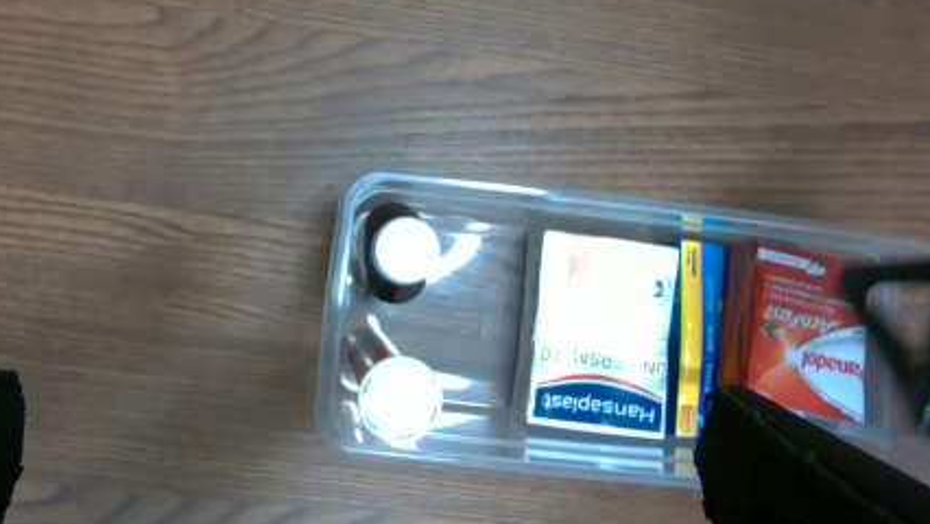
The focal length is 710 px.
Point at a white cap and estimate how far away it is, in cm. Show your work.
Position in the image: (407, 247)
Edges: (406, 217), (406, 284)
Span in pixels = 284 - 217 = 67 px
Actual span ~ 3.0 cm
Depth = focal length * actual span / span in pixels = 710 * 3.0 / 67 = 31.8 cm
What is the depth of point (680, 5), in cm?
47.9
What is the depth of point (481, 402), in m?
0.427
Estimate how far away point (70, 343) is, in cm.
40.8
